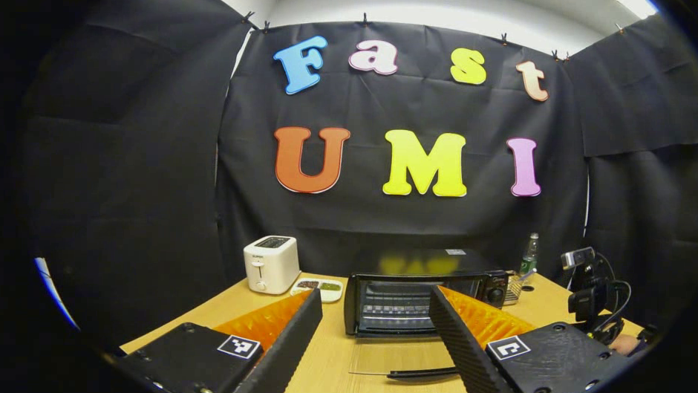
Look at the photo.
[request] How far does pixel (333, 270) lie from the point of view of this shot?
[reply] around 96.7 cm
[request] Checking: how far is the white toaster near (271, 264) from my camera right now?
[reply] around 64.8 cm
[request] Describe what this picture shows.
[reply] A wide-angle view from a gripper with orange-lined jaws shows a wooden table with kitchen items on it, in front of black curtains decorated with colourful letters spelling "Fast UMI".
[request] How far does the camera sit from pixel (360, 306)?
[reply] around 46.3 cm
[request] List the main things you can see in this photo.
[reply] There are colourful letters on a black curtain, a white toaster, a small plate, a black oven, a bottle, a black-handled utensil and gripper jaws over a wooden table.
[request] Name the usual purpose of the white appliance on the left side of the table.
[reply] Toasting slices of bread.
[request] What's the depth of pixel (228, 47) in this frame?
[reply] around 82.1 cm
